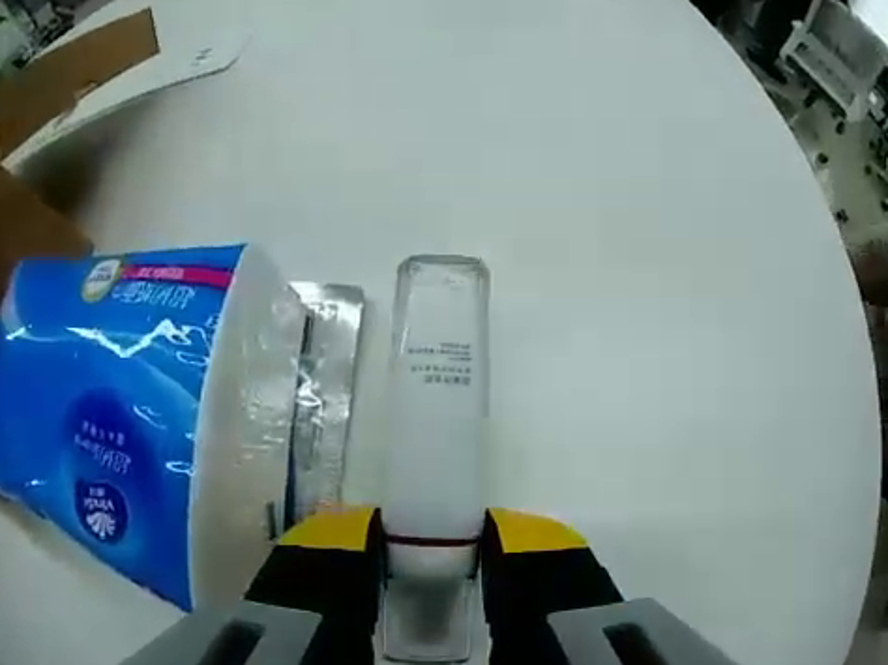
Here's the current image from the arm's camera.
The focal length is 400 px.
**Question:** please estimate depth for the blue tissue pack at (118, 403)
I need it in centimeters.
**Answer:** 7.3 centimeters

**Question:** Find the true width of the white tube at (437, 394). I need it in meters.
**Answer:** 0.024 meters

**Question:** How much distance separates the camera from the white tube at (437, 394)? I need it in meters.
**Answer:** 0.099 meters

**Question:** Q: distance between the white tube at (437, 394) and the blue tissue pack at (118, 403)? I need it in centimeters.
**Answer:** 8.0 centimeters

